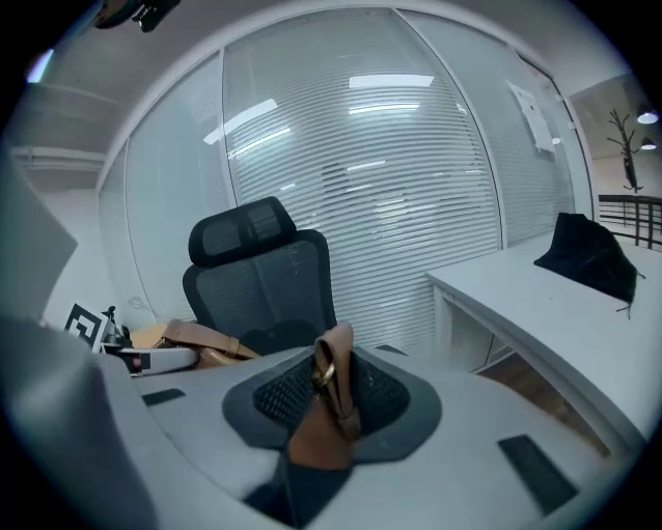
Question: Depth reading at the spot at pixel (330, 262) in centimetres?
Answer: That's 58.1 centimeters.

Question: Depth reading at the spot at pixel (426, 162) in centimetres?
Answer: That's 46.2 centimeters.

Question: Depth reading at the spot at pixel (215, 154) in centimetres?
Answer: That's 51.2 centimeters.

Question: Depth reading at the spot at pixel (313, 259) in centimetres?
Answer: That's 52.1 centimeters.

Question: Depth reading at the spot at pixel (230, 157) in centimetres?
Answer: That's 51.3 centimeters.

Question: Depth reading at the spot at pixel (247, 323) in centimetres?
Answer: That's 47.3 centimeters.

